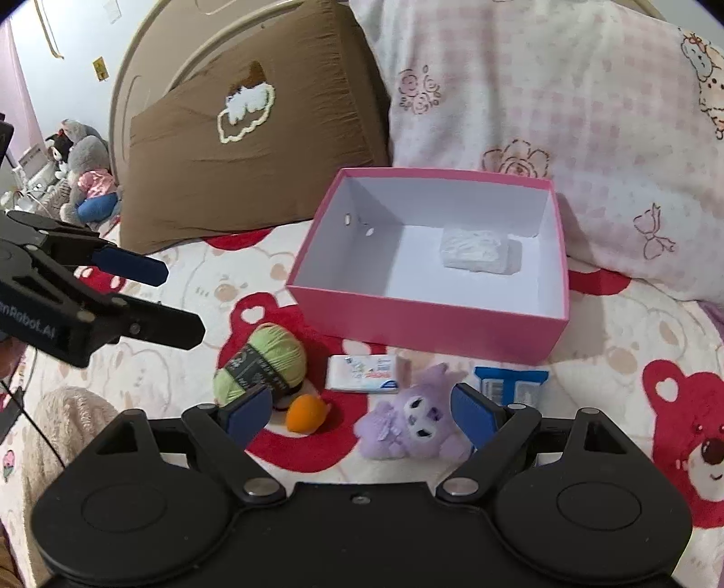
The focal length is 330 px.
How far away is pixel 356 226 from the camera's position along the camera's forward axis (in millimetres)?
515

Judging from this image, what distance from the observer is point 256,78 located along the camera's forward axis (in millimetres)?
423

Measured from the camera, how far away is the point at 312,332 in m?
0.443

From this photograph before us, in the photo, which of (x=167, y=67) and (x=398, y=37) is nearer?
(x=398, y=37)

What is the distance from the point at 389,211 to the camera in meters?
0.487

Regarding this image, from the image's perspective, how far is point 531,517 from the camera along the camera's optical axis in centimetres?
4.5

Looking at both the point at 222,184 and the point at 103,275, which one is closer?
the point at 222,184

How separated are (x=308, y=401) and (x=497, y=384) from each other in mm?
204

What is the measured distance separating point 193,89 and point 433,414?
0.717m

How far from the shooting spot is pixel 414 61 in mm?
346

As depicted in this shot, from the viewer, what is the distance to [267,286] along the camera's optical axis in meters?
0.506

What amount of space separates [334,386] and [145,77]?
854 millimetres

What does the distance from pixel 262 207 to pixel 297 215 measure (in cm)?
6.4

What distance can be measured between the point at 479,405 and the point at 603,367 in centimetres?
33.2

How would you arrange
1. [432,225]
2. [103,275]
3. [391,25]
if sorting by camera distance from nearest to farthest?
1. [391,25]
2. [432,225]
3. [103,275]

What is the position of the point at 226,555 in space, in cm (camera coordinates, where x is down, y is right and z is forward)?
(3.7, -2.0, 3.9)

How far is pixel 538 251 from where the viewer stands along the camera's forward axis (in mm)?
422

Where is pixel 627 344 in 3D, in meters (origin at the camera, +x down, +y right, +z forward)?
(0.039, 0.337, 0.324)

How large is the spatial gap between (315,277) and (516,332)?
0.245 m

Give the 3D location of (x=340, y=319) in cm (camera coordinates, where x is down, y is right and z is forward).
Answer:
(0.7, -2.2, 38.3)

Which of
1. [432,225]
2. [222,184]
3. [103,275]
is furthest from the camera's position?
[103,275]

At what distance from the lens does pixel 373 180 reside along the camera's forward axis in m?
0.442

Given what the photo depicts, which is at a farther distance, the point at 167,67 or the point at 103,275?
the point at 103,275
